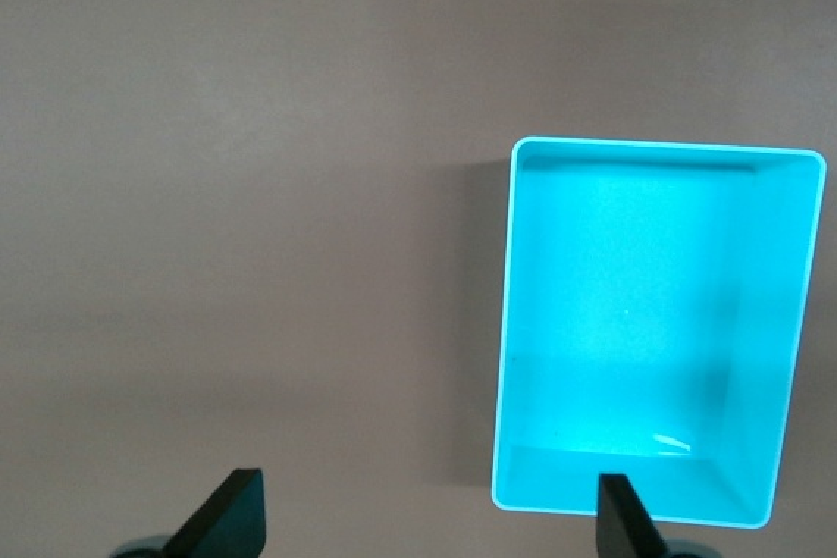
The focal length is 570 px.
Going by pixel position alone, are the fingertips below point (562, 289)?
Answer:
yes
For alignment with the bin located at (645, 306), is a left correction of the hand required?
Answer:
no
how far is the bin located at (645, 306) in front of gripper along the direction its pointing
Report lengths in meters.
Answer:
0.389 m
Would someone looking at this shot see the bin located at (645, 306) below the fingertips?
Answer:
no
